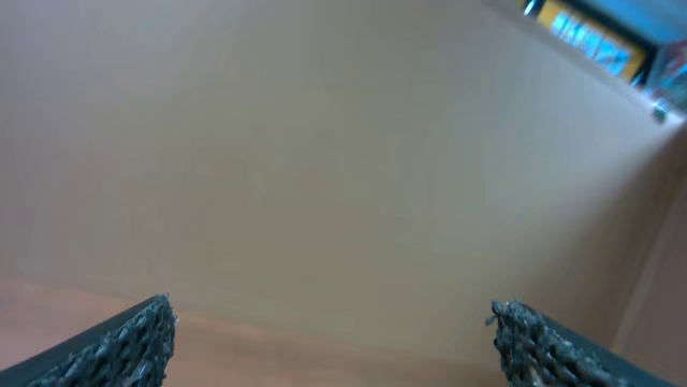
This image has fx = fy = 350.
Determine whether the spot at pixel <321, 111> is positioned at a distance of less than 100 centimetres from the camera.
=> Yes
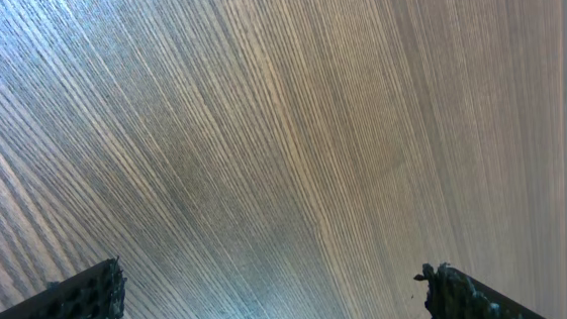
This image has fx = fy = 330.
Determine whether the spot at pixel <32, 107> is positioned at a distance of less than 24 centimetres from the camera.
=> Yes
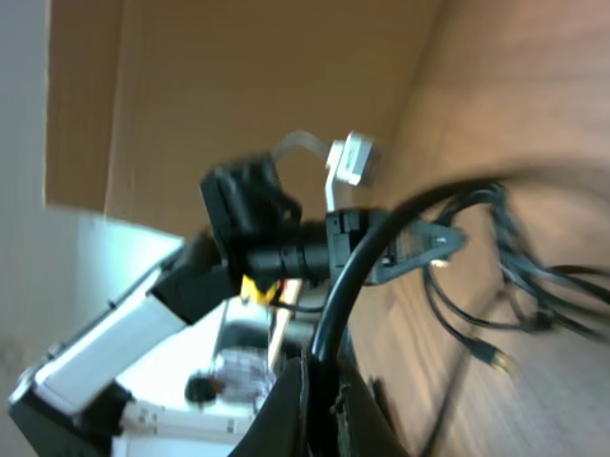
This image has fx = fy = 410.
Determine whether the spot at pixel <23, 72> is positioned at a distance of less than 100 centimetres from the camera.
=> No
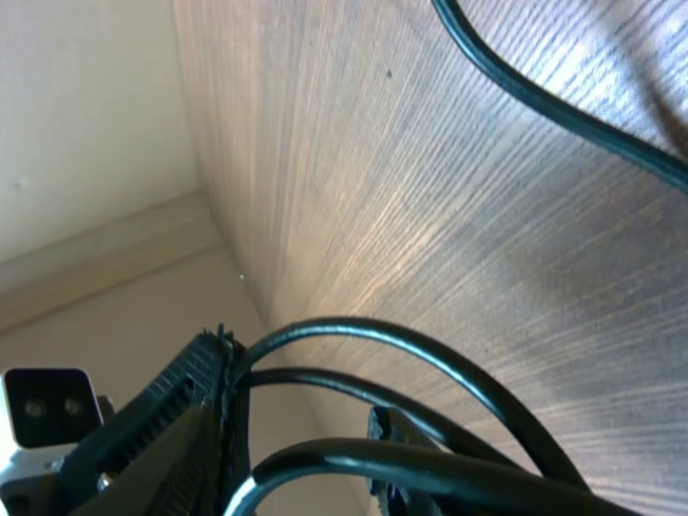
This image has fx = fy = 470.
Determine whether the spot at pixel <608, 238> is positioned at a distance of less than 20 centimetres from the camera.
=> Yes
